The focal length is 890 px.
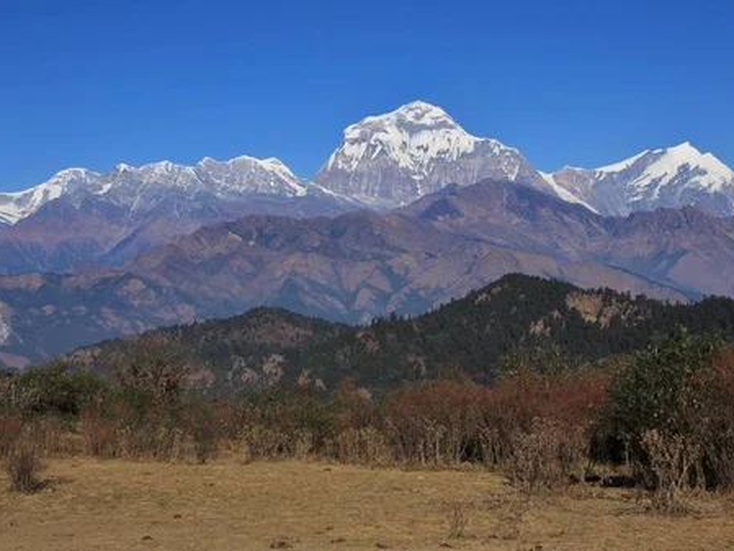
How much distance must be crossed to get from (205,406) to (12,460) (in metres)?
16.8

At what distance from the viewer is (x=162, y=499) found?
24972 mm

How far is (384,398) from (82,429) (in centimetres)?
1403

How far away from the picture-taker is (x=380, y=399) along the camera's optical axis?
44.8m

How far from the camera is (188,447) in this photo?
37.2 m

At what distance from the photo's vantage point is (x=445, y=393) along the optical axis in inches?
1406

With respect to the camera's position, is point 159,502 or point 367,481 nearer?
point 159,502

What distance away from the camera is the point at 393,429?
34956 mm

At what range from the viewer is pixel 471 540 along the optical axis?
60.3 feet

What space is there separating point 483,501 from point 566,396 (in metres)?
9.70

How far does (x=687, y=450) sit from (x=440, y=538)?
8220mm

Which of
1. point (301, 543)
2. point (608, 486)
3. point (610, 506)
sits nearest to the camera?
point (301, 543)

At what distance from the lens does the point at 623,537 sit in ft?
59.8

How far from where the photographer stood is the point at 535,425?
27.8m

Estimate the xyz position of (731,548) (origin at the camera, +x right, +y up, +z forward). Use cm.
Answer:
(696, -522, 1670)

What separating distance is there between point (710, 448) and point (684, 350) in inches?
146

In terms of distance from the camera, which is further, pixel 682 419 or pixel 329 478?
pixel 329 478

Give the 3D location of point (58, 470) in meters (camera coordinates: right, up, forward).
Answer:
(-10.79, -6.81, 31.61)

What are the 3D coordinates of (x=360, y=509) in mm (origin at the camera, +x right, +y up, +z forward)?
(-165, -6069, 23107)

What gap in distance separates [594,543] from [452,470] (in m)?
15.2

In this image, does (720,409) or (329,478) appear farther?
(329,478)

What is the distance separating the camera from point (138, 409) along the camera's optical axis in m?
42.9

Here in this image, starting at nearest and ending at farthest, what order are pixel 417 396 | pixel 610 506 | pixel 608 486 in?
1. pixel 610 506
2. pixel 608 486
3. pixel 417 396
